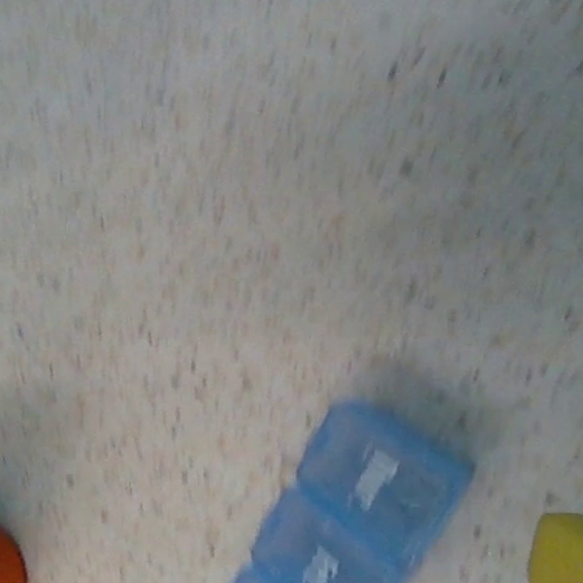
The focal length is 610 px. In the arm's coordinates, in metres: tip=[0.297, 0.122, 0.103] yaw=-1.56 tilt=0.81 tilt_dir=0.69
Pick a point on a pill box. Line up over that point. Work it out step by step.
Pill box: pixel (345, 540)
Spot straight below the gripper: (415, 491)
Offset right in the picture ≈ -0.019 m
Offset up in the picture ≈ -0.014 m
Picture right, in the arm's axes = (cos(yaw), sin(yaw)) = (cos(-1.56), sin(-1.56)) = (0.011, -1.000)
Picture up, in the arm's axes = (-sin(yaw), cos(yaw)) = (1.000, 0.011)
Move = offset right * picture right + offset up * picture up = -0.019 * (0.011, -1.000) + (-0.014) * (1.000, 0.011) = (-0.014, 0.019) m
Goal = tip + move = (0.297, 0.122) + (-0.014, 0.019) = (0.283, 0.141) m
Distance to move = sqrt((-0.014)^2 + 0.019^2) = 0.024 m
Already lined up (within 0.02 m)? 0.024 >= 0.02, so no
